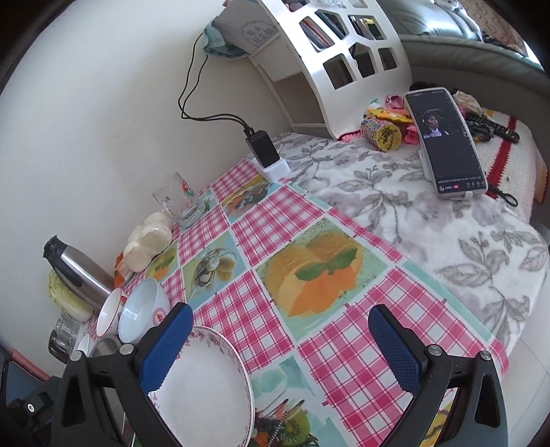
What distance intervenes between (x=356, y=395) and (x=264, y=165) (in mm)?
386

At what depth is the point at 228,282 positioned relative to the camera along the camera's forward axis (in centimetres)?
27.6

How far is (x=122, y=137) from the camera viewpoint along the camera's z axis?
43.7 centimetres

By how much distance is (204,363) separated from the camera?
0.199 meters

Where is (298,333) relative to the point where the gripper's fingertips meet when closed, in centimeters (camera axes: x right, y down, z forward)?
(1.7, 4.9, 5.7)

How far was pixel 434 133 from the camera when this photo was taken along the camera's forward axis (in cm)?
18.5

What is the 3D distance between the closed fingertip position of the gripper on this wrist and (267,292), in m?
0.109

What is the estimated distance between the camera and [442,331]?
0.118 m

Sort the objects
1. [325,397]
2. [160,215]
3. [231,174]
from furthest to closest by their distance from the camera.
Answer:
1. [231,174]
2. [160,215]
3. [325,397]

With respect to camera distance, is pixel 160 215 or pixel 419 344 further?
pixel 160 215

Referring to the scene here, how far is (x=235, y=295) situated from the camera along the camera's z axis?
25.4 centimetres

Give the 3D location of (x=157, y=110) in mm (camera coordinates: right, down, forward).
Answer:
(-353, -385, 450)

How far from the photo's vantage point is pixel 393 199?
23.0cm

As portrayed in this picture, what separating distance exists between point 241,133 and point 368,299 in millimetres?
611

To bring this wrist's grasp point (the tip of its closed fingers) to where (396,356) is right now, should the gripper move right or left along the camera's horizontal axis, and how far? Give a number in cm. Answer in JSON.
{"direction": "right", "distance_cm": 4.9}

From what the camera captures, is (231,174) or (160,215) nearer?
(160,215)

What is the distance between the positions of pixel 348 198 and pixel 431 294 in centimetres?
16.9

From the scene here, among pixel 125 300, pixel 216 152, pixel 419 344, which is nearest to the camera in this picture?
pixel 419 344

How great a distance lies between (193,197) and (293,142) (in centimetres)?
28.5

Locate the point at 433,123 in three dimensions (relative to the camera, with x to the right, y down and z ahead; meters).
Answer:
(0.198, -0.153, 0.184)

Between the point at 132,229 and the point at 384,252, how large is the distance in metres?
0.710

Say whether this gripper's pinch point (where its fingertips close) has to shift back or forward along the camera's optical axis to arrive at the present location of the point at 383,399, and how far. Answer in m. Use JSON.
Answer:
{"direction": "back", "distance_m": 0.019}

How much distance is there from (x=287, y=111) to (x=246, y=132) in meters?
0.325

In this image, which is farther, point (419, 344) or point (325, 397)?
point (325, 397)

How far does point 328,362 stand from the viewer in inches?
6.05

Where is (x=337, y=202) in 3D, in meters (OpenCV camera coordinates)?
(0.080, -0.055, 0.277)

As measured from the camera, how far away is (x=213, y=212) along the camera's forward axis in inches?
17.15
